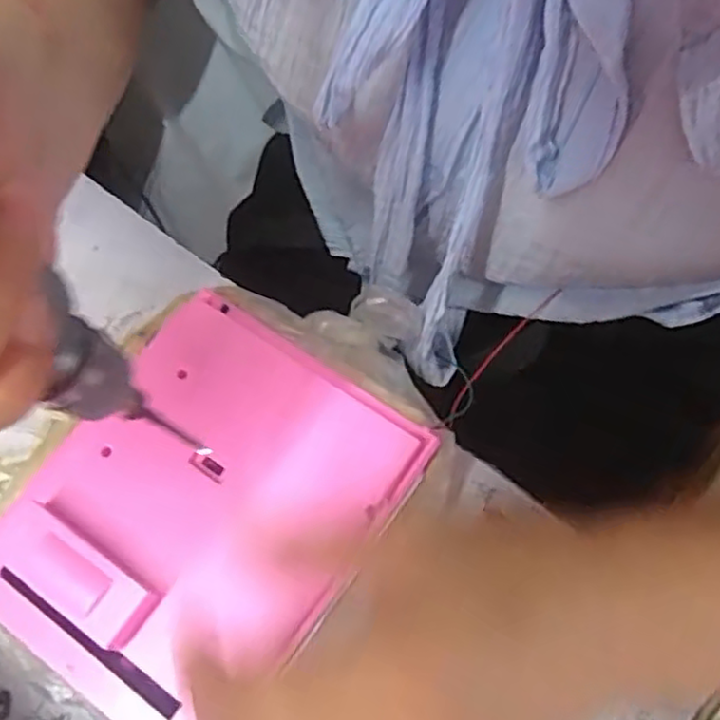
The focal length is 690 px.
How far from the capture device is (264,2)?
0.28 metres

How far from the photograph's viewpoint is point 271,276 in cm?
46.6

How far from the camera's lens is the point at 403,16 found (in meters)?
0.22

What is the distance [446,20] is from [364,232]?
0.476 feet

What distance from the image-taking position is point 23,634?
24.4 cm

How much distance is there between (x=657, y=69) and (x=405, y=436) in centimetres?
15.1

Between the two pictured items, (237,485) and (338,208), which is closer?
(237,485)

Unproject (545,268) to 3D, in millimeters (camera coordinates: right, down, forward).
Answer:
(78, -38, 301)

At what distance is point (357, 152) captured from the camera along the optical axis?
30.6cm

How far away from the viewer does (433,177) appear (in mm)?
286

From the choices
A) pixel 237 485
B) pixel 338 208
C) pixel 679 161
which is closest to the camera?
pixel 679 161

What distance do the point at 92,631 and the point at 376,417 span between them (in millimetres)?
134

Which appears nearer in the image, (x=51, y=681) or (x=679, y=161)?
(x=679, y=161)

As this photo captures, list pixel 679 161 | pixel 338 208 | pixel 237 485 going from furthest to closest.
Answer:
pixel 338 208
pixel 237 485
pixel 679 161

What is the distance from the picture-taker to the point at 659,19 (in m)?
0.20

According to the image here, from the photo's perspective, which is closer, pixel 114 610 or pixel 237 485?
pixel 114 610

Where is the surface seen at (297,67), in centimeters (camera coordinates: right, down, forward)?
(-2.7, -12.1, 29.2)

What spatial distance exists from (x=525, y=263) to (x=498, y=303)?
0.259 feet

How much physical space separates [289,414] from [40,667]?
0.15 meters

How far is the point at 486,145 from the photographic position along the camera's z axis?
24.5cm

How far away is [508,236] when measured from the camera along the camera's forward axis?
0.30 m

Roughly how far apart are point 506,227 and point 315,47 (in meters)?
0.10

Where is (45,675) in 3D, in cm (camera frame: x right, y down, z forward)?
(-13.0, 13.1, 27.0)
